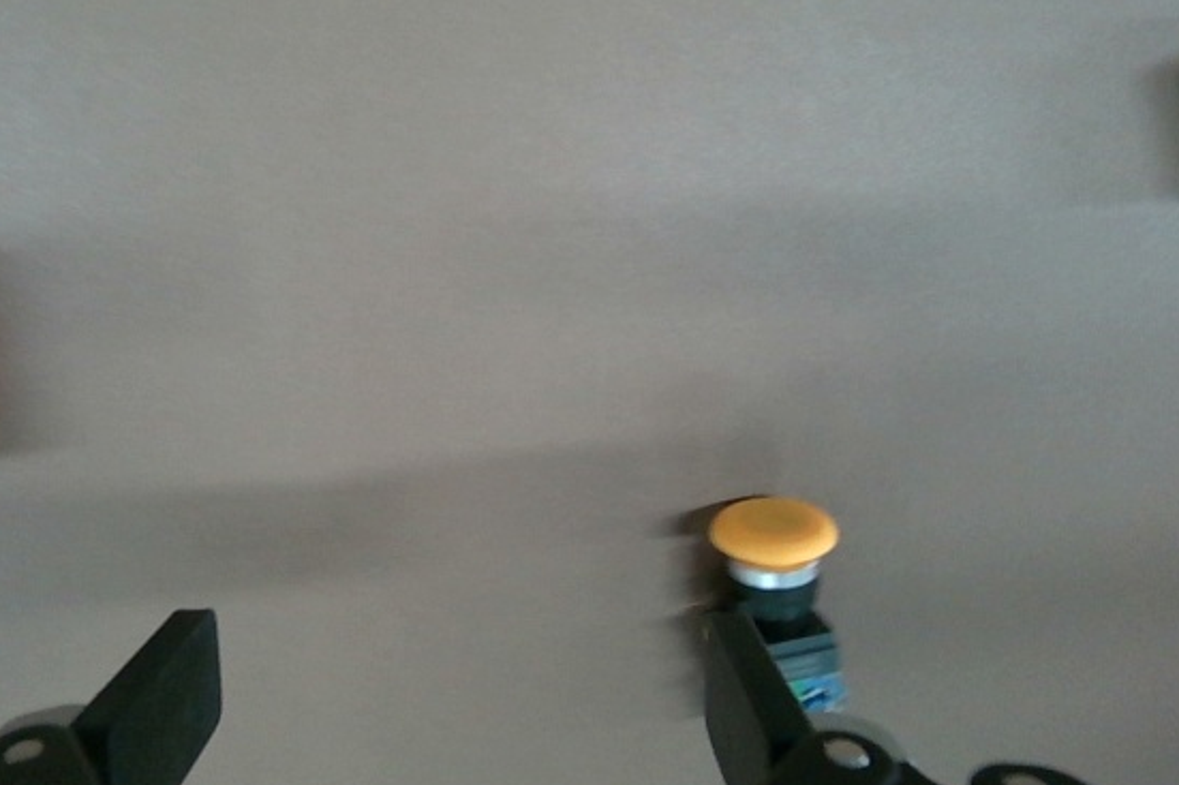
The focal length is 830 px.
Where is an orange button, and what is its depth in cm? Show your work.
Pixel: (775, 535)
Edge pixels: (709, 533), (837, 533)
Size in the image = 837 - 709 = 128 px
Actual size: about 4.0 cm
Depth = focal length * actual size / size in the image = 830 * 4.0 / 128 = 25.9 cm
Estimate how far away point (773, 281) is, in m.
0.275
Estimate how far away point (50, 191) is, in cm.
23.6
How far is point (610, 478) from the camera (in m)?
0.279
